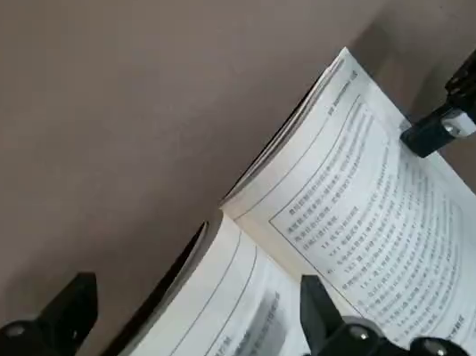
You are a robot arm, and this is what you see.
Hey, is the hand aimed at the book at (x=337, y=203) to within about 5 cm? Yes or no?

no

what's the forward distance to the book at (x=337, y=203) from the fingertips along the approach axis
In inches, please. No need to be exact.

It's 2 in.

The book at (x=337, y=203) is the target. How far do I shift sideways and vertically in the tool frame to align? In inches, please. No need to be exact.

It's 3 in to the right and 1 in up in the gripper's frame.

